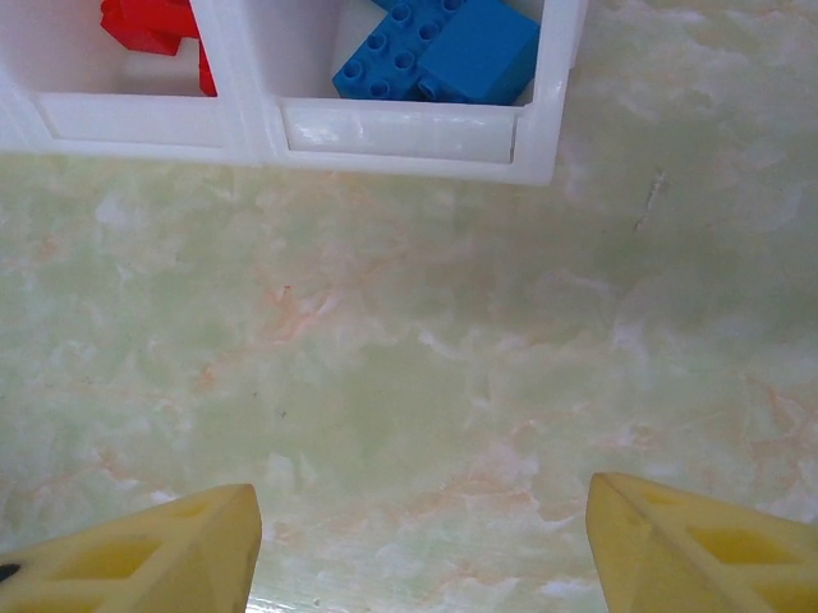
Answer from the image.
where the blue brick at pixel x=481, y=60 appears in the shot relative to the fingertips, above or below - Above.
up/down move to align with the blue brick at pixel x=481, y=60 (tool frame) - 7.9 centimetres up.
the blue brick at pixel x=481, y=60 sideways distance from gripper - 2.5 centimetres to the right.
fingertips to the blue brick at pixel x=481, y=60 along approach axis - 14.6 centimetres.
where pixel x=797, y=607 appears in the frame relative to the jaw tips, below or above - Below.
